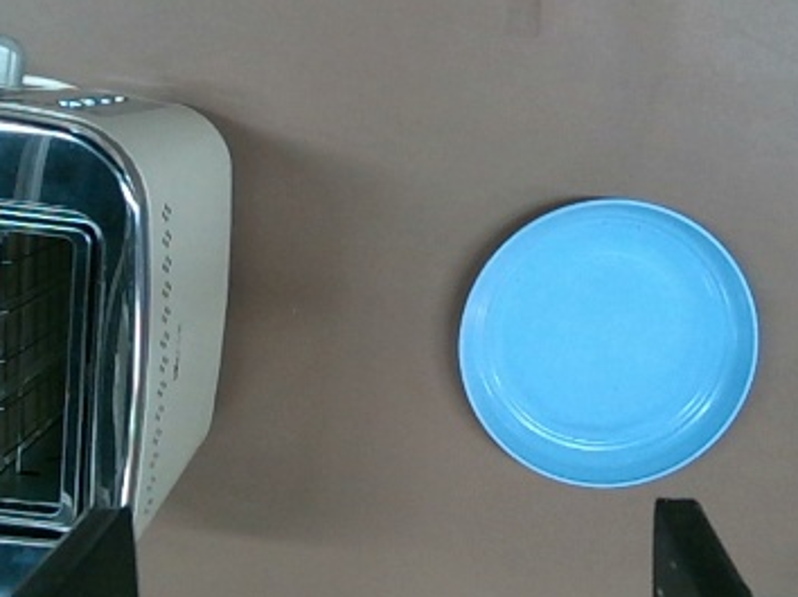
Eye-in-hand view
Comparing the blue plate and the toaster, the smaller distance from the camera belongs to the toaster.
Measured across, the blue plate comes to 0.198 m.
